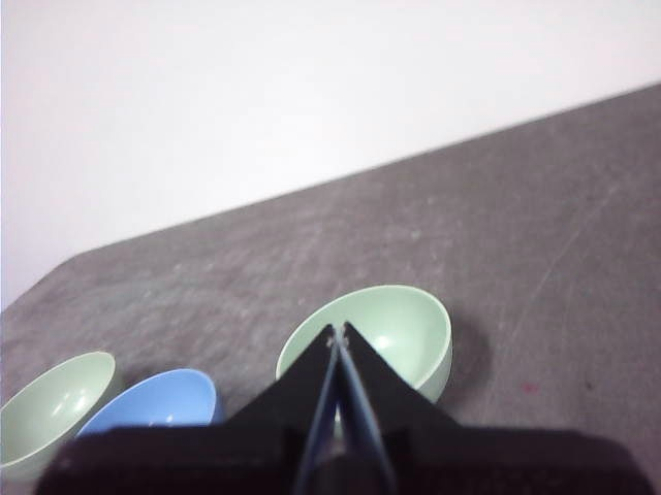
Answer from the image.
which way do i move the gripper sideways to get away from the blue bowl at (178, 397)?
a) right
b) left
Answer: a
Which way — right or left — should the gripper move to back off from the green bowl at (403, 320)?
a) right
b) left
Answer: b
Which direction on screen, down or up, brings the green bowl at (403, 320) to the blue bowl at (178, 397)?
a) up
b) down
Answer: b
